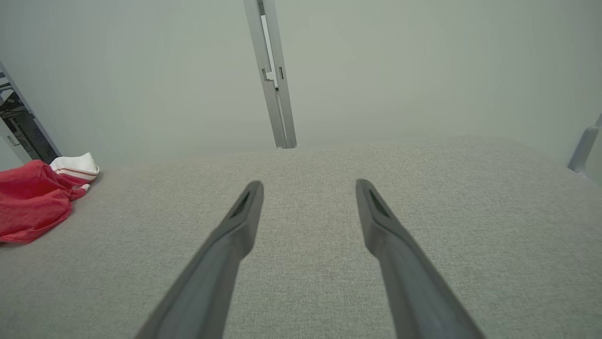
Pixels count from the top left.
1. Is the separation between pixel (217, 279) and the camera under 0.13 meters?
Yes.
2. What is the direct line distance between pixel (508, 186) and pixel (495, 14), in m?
0.538 meters.
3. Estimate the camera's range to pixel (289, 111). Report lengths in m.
0.760 meters.
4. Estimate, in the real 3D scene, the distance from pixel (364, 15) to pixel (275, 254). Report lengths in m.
0.637 meters.
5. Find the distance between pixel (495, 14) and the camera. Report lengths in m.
0.566 meters.
